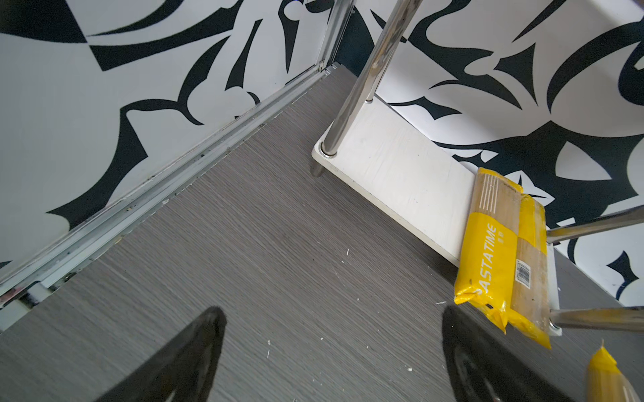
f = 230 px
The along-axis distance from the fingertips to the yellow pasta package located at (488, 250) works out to 21.1 centimetres.
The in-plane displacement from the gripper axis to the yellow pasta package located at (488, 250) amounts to 24.8 centimetres to the right and 14.1 centimetres down.
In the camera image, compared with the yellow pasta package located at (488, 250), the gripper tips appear lower.
